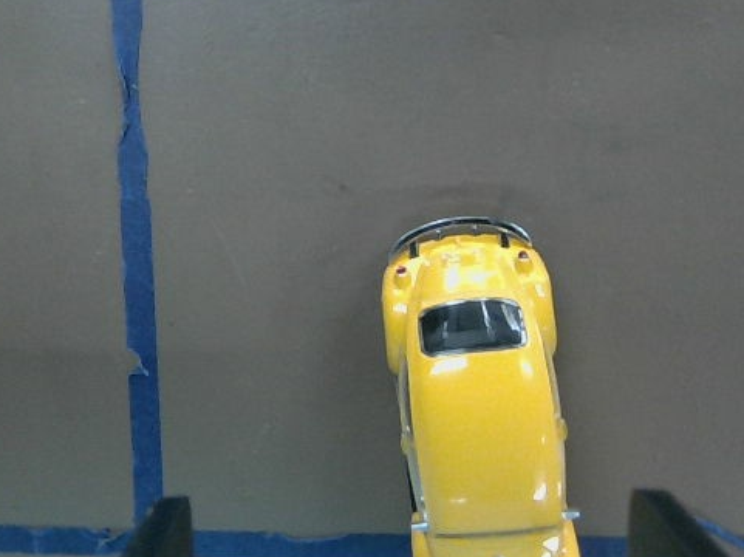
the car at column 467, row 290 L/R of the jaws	Right.
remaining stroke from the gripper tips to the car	3.5 cm.
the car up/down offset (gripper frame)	Up: 4.6 cm.
